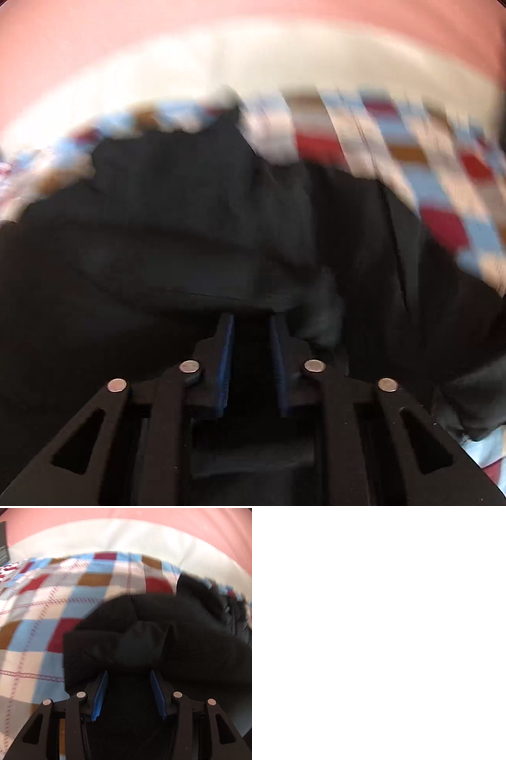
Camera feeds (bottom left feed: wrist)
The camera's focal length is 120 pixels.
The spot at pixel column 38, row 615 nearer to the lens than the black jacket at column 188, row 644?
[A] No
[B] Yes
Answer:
[A] No
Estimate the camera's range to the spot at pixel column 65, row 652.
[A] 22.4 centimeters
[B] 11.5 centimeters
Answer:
[B] 11.5 centimeters
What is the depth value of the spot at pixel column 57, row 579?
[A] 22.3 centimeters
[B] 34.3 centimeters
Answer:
[A] 22.3 centimeters
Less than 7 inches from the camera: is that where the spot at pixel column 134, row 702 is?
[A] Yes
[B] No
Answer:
[A] Yes
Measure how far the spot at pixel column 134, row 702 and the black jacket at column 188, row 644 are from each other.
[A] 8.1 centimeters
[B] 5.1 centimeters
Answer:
[A] 8.1 centimeters
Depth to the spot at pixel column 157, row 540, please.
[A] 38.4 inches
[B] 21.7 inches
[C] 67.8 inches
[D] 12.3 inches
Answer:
[D] 12.3 inches
